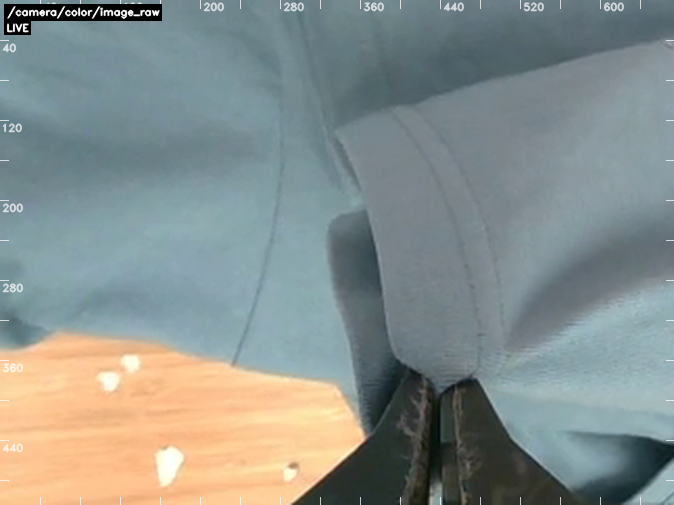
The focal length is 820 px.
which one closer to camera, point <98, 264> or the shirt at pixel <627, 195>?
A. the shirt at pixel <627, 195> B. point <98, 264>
A. the shirt at pixel <627, 195>

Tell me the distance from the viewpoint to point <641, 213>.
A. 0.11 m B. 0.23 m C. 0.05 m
B. 0.23 m

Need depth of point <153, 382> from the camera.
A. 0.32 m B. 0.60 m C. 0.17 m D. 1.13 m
A. 0.32 m

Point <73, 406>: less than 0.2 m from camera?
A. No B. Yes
A. No

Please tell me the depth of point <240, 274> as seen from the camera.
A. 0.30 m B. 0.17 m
A. 0.30 m

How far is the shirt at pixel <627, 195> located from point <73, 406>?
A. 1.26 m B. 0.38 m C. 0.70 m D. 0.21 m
D. 0.21 m

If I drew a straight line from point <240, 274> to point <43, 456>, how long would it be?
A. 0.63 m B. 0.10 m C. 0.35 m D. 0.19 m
B. 0.10 m

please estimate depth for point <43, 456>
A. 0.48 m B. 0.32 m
B. 0.32 m

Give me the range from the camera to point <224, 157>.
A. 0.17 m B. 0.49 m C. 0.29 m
C. 0.29 m

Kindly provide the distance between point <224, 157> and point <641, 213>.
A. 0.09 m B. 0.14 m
B. 0.14 m

